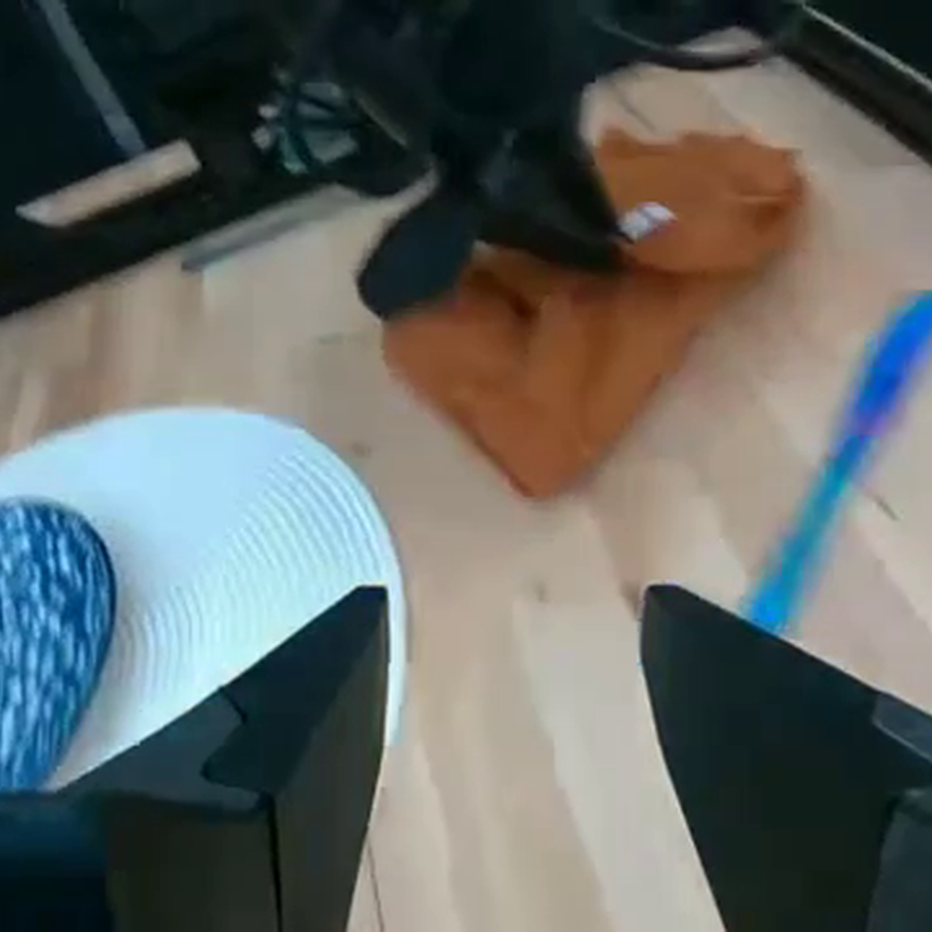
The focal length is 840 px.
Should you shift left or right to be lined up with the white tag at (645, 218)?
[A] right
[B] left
A

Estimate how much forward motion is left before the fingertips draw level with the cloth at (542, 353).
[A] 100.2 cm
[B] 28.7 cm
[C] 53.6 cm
B

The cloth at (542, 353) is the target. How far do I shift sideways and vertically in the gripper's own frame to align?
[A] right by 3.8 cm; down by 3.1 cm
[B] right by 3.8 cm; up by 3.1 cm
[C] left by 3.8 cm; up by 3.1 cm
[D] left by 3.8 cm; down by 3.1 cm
A

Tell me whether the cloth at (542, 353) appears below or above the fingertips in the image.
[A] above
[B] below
A

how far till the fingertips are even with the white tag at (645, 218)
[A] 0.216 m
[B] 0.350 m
B

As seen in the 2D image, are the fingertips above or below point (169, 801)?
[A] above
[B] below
A

